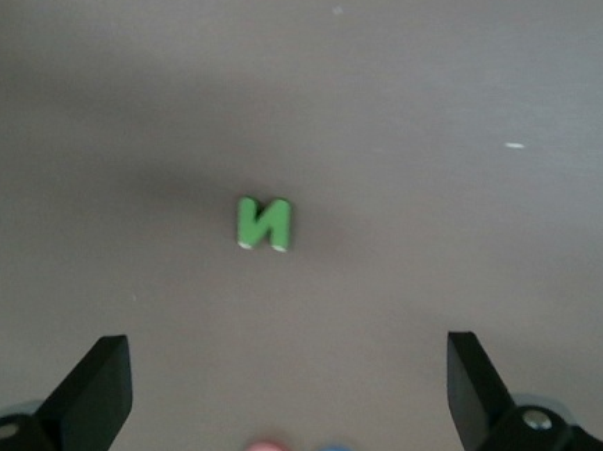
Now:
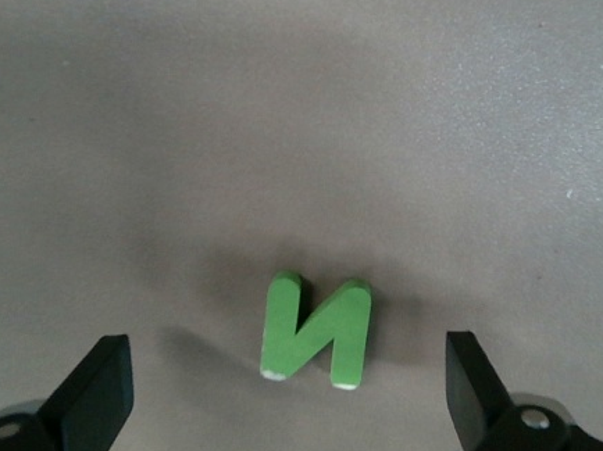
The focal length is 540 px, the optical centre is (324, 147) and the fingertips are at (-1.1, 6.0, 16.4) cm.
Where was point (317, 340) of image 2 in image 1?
[264, 227]
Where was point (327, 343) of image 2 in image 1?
[268, 228]
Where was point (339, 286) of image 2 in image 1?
[272, 201]
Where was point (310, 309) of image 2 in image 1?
[260, 212]
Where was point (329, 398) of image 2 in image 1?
[273, 256]
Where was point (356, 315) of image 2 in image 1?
[281, 215]
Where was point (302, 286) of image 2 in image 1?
[256, 202]
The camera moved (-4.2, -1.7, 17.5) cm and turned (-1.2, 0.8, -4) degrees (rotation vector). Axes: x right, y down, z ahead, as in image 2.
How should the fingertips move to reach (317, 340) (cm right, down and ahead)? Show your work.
In image 1: (264, 227)
Lens distortion: small
Without the rotation = (264, 227) rotated by (1.2, -0.8, 4) degrees = (252, 211)
Parallax in y = 211 - 340 = -129 px
Pixels from centre = 211 - 147 = 64 px
Depth = (focal length * move down - pixels from centre * move ahead) / parallax = (540 * (-1.7) - 64 * 17.5) / (-129) = (-918 - 1120) / (-129) = -2038 / (-129) = 15.8 cm
Right of the camera = (x - centre x) * depth / focal length = (317 - 324) * 15.8 / 540 = -0.2 cm
Down from the camera = (y - centre y) * depth / focal length = (340 - 147) * 15.8 / 540 = 5.6 cm
Offset = (right, down, depth) - fingertips = (-0.2, 5.6, 15.8) - (-1.1, 6.0, 16.4) = (0.9, -0.4, -0.6) cm
Between the fingers? yes
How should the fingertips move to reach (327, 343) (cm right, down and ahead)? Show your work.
In image 1: (268, 228)
Lens distortion: small
Without the rotation = (268, 228) rotated by (1.2, -0.8, 4) degrees = (255, 212)
Parallax in y = 212 - 343 = -131 px
Pixels from centre = 212 - 147 = 65 px
Depth = (focal length * move down - pixels from centre * move ahead) / parallax = (540 * (-1.7) - 65 * 17.5) / (-131) = (-918 - 1137.5) / (-131) = -2055.5 / (-131) = 15.7 cm
Right of the camera = (x - centre x) * depth / focal length = (327 - 324) * 15.7 / 540 = 0.1 cm
Down from the camera = (y - centre y) * depth / focal length = (343 - 147) * 15.7 / 540 = 5.7 cm
Offset = (right, down, depth) - fingertips = (0.1, 5.7, 15.7) - (-1.1, 6.0, 16.4) = (1.2, -0.3, -0.7) cm
Between the fingers? yes
